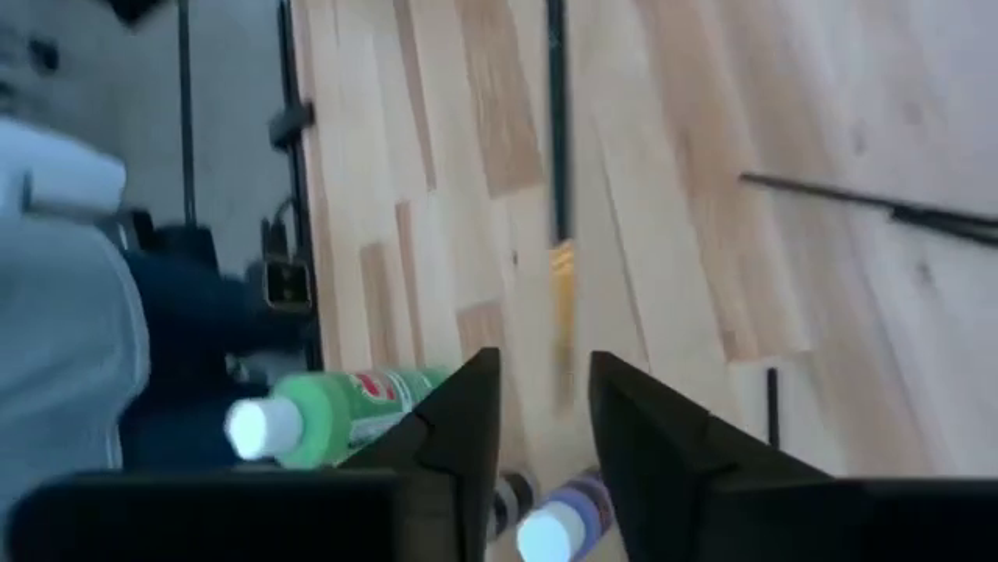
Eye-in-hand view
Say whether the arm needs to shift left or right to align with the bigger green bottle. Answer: It's left for the bigger green bottle.
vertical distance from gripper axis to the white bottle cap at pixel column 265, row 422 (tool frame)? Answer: Should be 8.8 cm down.
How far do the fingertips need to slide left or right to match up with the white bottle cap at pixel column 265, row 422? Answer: 12.1 cm left, roughly.
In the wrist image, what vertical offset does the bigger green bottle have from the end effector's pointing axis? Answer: I'd say 9.6 cm down.
